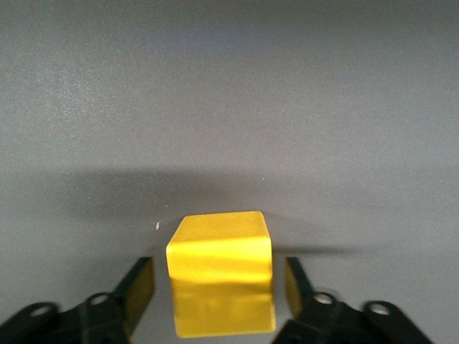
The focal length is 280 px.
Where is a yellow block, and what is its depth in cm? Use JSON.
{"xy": [219, 254], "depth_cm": 12.7}
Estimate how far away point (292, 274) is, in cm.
13.0
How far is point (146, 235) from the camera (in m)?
0.178
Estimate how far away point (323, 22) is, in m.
0.162
